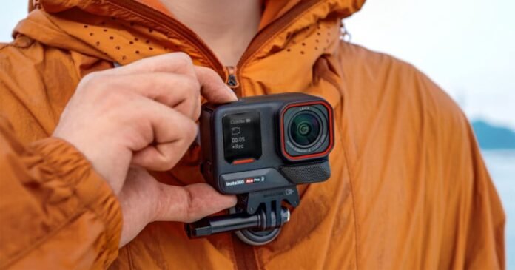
(1) 4 cm: is the action camera wider than that? True or false?
Solution: true
(2) How wide do my fingers need to spread to hold the round camera lens at (305,129)?
Solution: 1.9 cm
(3) Can you estimate how wide the camera screen actually is?
Solution: 2.0 cm
